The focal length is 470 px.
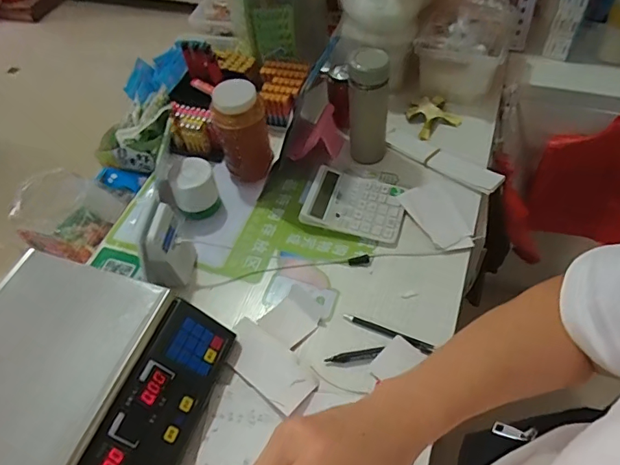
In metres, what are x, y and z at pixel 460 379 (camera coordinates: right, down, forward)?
(0.100, 0.098, 0.314)

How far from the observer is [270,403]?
0.619 metres

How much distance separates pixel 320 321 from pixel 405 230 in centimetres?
20.4

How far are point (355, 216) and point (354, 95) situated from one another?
0.196 meters

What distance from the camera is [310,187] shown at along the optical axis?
81.0 cm

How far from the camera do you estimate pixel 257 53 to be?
37.27 inches

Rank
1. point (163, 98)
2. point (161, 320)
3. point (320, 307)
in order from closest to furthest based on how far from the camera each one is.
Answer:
point (161, 320) → point (320, 307) → point (163, 98)

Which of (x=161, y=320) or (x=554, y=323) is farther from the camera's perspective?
(x=161, y=320)

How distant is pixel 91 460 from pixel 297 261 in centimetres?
38.3

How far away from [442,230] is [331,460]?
0.567m

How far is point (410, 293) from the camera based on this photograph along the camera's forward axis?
2.304ft

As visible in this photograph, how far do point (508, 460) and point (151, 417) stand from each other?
39.3cm

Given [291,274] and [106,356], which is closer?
[106,356]

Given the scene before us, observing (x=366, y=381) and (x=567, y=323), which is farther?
(x=366, y=381)

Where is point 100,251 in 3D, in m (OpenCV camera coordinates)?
(-0.358, 0.033, 0.805)

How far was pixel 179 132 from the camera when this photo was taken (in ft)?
2.824

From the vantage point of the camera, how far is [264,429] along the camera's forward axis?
1.983 ft

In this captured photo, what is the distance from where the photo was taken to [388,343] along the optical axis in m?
0.655

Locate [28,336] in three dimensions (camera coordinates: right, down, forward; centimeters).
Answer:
(-32.9, 12.1, 55.1)

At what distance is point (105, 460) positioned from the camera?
0.524m

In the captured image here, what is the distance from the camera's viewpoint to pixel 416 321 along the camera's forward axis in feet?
2.199

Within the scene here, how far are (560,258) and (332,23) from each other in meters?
0.804

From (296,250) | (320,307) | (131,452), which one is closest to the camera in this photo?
(131,452)
